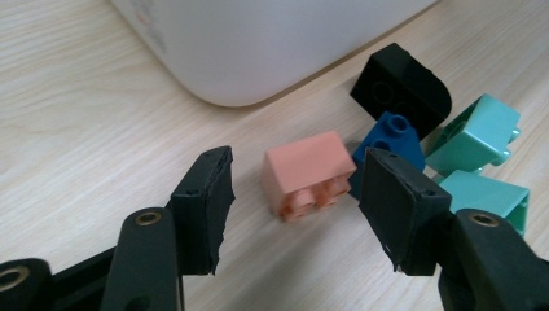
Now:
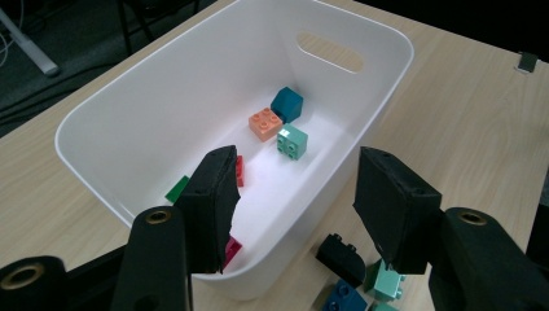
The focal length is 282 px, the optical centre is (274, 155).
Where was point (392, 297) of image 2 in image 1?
[498, 154]
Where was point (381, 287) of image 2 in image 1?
[478, 132]
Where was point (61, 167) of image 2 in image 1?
out of view
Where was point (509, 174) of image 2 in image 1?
out of view
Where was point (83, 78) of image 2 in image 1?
out of view
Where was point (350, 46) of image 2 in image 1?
out of view
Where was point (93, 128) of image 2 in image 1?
out of view
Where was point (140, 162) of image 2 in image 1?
out of view
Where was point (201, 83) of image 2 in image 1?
out of view
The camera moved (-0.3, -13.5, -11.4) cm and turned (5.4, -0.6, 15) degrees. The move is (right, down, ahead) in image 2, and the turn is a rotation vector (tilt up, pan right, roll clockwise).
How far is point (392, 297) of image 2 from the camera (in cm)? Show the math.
In image 1: (498, 154)
Lens distortion: small
Without the rotation = (498, 154) rotated by (-5.4, 0.6, -15) degrees = (497, 122)
Parallax in y = 122 - 297 = -175 px
Pixels from centre = 122 - 155 = -33 px
Depth = (focal length × move down - pixels from centre × move ahead) / parallax = (282 × (-13.5) - (-33) × (-11.4)) / (-175) = (-3807 - 376.2) / (-175) = -4183.2 / (-175) = 23.9 cm
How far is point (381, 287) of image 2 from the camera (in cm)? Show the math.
In image 1: (478, 132)
Lens distortion: small
Without the rotation = (478, 132) rotated by (-5.4, 0.6, -15) degrees = (471, 106)
Parallax in y = 106 - 287 = -181 px
Pixels from centre = 106 - 155 = -49 px
Depth = (focal length × move down - pixels from centre × move ahead) / parallax = (282 × (-13.5) - (-49) × (-11.4)) / (-181) = (-3807 - 558.6) / (-181) = -4365.6 / (-181) = 24.1 cm
